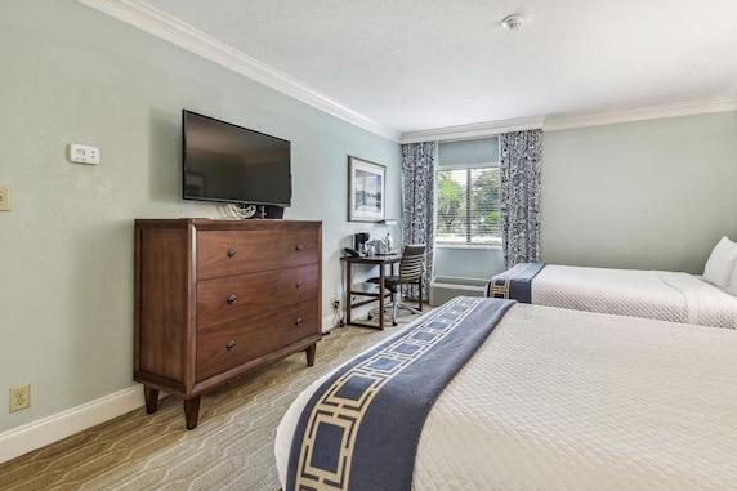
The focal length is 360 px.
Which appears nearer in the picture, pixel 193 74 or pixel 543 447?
pixel 543 447

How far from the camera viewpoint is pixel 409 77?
330 centimetres

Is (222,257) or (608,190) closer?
(222,257)

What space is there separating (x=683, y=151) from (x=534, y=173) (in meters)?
1.53

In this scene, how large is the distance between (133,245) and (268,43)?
1731 millimetres

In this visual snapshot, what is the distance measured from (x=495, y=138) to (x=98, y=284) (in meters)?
4.71

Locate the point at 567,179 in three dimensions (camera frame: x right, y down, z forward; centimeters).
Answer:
(253, -83, 448)

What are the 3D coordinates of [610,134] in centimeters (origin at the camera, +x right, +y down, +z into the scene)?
(290, -133, 422)

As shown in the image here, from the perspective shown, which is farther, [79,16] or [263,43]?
[263,43]

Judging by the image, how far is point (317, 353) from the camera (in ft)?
10.8

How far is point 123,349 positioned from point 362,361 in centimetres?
181

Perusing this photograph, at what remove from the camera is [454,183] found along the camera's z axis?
209 inches

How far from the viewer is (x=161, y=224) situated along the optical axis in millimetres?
2150

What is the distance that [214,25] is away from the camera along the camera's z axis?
2.50 m

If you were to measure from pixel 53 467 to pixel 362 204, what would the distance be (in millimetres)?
3535

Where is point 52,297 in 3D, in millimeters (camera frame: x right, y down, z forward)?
(-1680, 275, 1975)

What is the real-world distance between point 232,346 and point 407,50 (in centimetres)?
248

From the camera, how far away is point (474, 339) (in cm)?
149

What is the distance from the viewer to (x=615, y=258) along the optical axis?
4237 mm

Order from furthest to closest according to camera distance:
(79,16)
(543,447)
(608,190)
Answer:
(608,190) > (79,16) > (543,447)

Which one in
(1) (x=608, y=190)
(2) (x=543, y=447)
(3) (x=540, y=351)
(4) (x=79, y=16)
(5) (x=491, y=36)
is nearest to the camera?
(2) (x=543, y=447)

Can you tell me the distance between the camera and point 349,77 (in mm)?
3323

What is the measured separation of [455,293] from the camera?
504 cm
